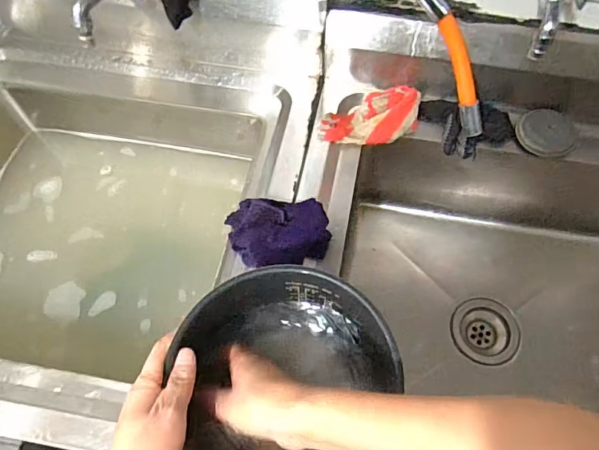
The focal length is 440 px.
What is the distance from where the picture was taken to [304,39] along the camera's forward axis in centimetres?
70.3

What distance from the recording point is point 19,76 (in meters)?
0.816

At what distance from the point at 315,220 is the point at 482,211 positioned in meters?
0.369

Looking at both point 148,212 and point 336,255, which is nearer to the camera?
point 336,255

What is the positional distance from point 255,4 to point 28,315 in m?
0.557

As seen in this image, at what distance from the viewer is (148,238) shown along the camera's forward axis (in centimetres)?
71.7

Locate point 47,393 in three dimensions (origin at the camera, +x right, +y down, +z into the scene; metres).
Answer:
(-0.268, 0.181, 0.482)

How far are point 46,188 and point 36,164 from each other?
6.4 centimetres

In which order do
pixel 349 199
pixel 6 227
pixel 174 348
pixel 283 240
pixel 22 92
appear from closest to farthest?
pixel 174 348, pixel 283 240, pixel 349 199, pixel 6 227, pixel 22 92

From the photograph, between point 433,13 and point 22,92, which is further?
point 22,92

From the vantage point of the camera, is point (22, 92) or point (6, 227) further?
point (22, 92)

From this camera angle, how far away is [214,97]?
0.792 meters

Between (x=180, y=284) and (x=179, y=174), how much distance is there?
0.211 m

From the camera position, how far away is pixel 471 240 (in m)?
0.804

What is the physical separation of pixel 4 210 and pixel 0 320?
202mm

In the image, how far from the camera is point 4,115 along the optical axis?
0.805m

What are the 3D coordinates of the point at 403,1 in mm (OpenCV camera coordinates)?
(146, -310, 615)

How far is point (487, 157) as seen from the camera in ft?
2.264

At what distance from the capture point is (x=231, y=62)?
2.380 feet

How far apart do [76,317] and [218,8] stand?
493 mm

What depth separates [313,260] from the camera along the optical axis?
55.7cm

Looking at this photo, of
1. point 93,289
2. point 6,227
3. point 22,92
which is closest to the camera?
point 93,289

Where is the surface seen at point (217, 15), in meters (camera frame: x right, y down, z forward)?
(-0.120, -0.310, 0.675)
